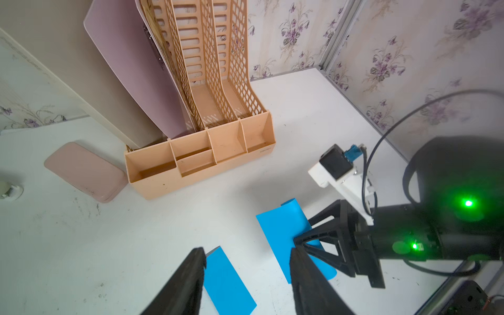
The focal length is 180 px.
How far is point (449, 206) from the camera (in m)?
0.161
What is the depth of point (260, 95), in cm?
61.3
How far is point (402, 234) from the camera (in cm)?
19.5
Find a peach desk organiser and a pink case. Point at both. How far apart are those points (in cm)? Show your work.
Peach desk organiser: at (202, 163), depth ≈ 41.0 cm
Pink case: at (85, 171), depth ≈ 37.2 cm
Difference across the image ≈ 23.8 cm
Depth difference = 41.0 - 37.2 = 3.8 cm
Total distance = sqrt(difference across the image^2 + depth difference^2) = sqrt(23.8^2 + 3.8^2) = 24.1 cm
